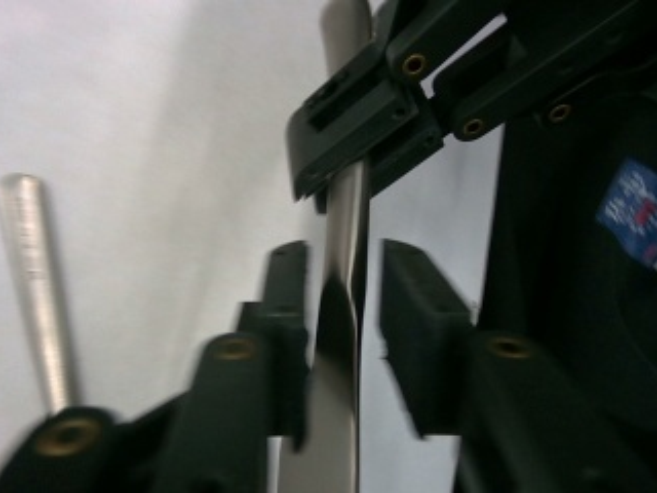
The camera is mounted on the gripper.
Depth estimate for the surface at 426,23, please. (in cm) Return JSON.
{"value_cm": 8.3}
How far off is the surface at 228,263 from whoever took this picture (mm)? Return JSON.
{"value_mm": 164}
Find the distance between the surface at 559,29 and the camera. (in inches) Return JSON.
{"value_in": 3.5}
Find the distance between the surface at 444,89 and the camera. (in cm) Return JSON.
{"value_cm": 10.2}
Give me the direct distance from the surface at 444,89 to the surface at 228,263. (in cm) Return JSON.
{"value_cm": 9.8}
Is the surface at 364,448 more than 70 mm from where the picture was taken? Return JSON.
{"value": true}
